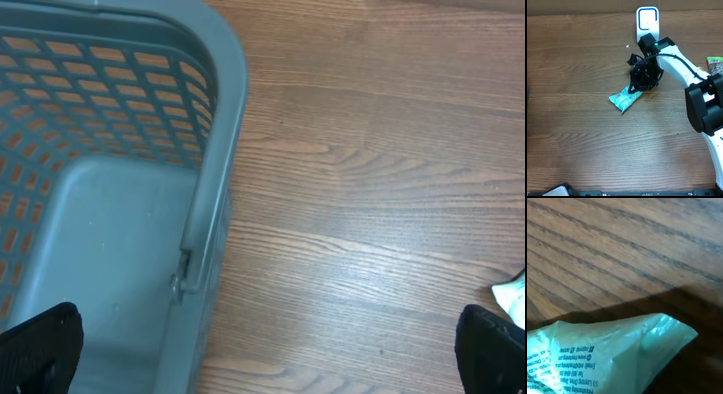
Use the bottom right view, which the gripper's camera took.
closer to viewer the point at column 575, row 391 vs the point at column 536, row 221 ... The point at column 575, row 391
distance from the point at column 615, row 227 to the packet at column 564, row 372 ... 0.047 m
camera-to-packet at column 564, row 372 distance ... 0.077 m
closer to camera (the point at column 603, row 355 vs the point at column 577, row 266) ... The point at column 603, row 355
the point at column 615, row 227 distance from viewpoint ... 0.083 m
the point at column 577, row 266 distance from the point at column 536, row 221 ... 0.024 m
